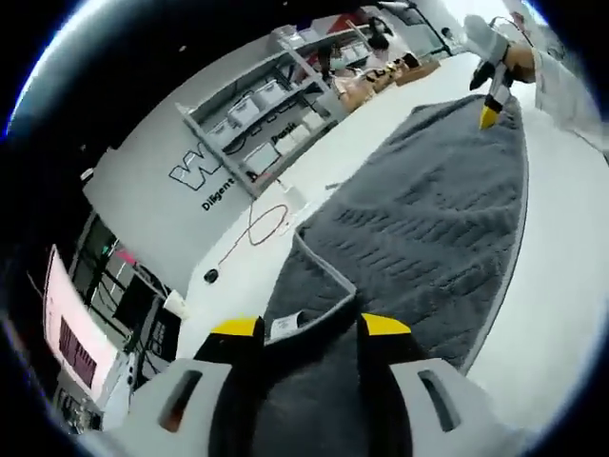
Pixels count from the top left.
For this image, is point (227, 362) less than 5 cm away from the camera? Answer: No
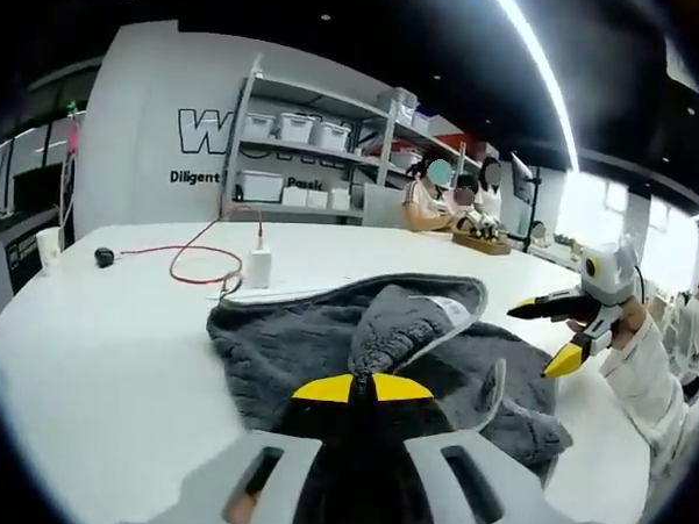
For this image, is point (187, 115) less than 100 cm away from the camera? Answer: No
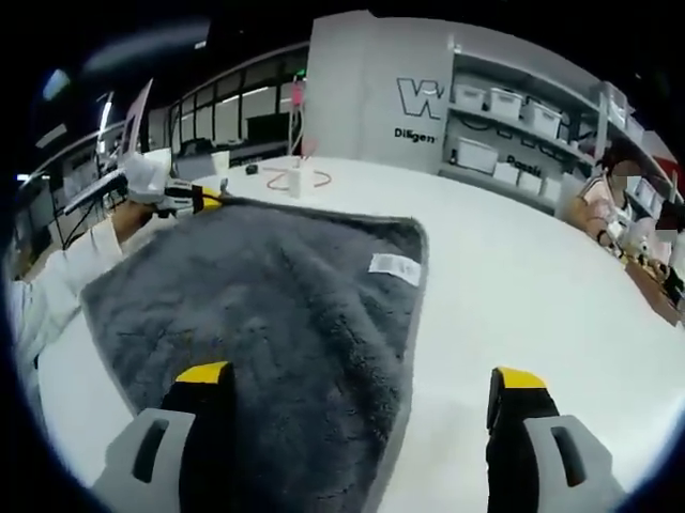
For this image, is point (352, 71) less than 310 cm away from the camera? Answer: Yes
